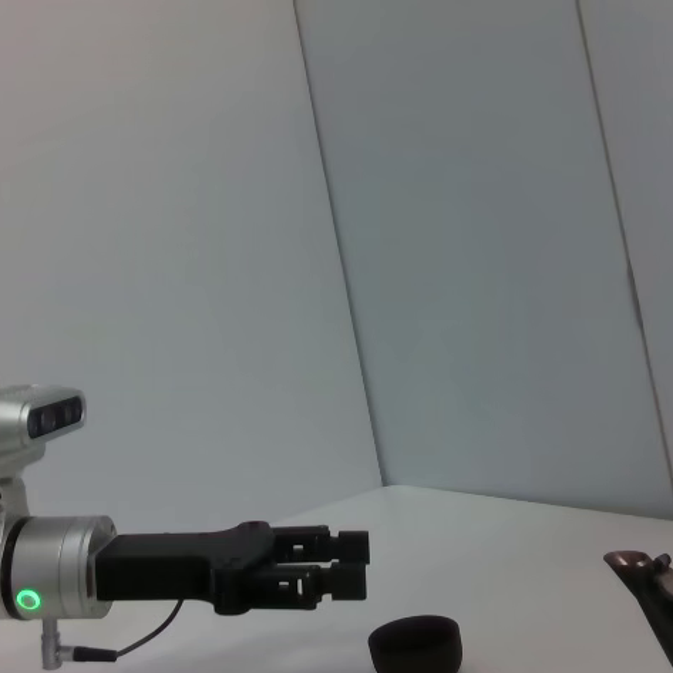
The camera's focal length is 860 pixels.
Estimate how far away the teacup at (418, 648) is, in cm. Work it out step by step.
Actual size ≈ 5.0 cm
Edges: (370, 648), (463, 648)
Apparent size = 463 - 370 = 93 px
Depth = focal length × actual size / apparent size = 860 × 5.0 / 93 = 46.2 cm
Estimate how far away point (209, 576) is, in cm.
44.7
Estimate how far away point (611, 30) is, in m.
0.65
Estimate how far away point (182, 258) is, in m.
0.89
